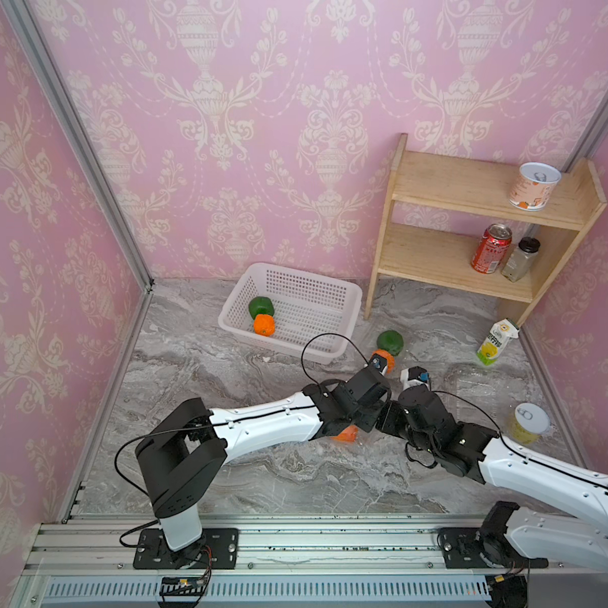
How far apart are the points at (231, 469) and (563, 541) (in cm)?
62.9
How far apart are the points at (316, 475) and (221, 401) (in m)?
0.302
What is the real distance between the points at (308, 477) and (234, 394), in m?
0.281
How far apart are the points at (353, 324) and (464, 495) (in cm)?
46.3
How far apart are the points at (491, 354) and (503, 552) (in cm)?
48.0
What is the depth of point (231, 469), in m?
0.858
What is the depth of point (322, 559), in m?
0.745
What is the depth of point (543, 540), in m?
0.576
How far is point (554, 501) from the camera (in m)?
0.497
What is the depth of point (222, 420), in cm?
48.8
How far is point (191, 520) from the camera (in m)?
0.590
